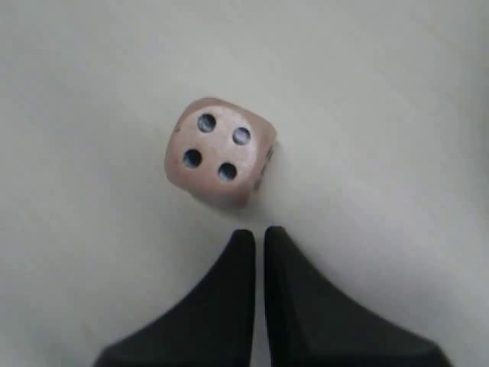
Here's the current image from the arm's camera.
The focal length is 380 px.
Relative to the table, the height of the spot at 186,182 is 2.7 cm.
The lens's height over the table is 13.9 cm.
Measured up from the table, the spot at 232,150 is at 2.9 cm.
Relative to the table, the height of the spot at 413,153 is 0.0 cm.
